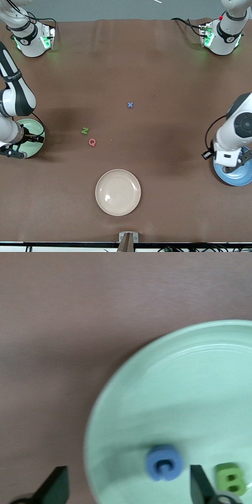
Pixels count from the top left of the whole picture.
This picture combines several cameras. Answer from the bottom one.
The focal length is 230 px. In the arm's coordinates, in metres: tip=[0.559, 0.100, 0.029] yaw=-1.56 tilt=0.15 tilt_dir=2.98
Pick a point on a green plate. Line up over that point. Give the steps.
Green plate: pixel (250, 380)
Going straight down, the gripper lands at: (131, 450)
Error right in the image: about 0.094 m
Error up in the image: about 0.058 m
Image right, in the arm's axes = (cos(yaw), sin(yaw)) = (cos(-1.56), sin(-1.56)) = (0.011, -1.000)
Image up, in the arm's axes = (-sin(yaw), cos(yaw)) = (1.000, 0.011)
Move = error right * image right + error up * image up = 0.094 * (0.011, -1.000) + 0.058 * (1.000, 0.011) = (0.059, -0.093) m
New position = tip + move = (0.559, 0.100) + (0.059, -0.093) = (0.618, 0.007) m
Length of the move = sqrt(0.059^2 + (-0.093)^2) = 0.110 m
Lined up already (within 0.02 m)? 0.110 >= 0.02, so no
